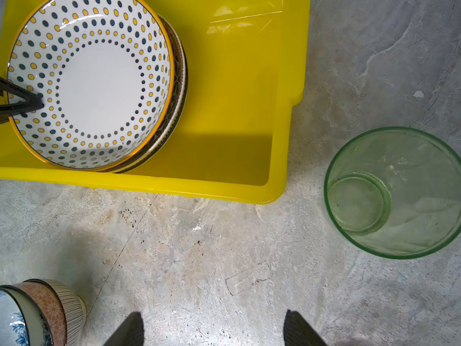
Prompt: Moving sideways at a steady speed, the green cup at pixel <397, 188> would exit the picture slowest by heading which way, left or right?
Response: left

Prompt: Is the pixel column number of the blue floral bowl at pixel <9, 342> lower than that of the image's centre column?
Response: yes

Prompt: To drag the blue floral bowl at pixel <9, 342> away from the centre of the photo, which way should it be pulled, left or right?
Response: left

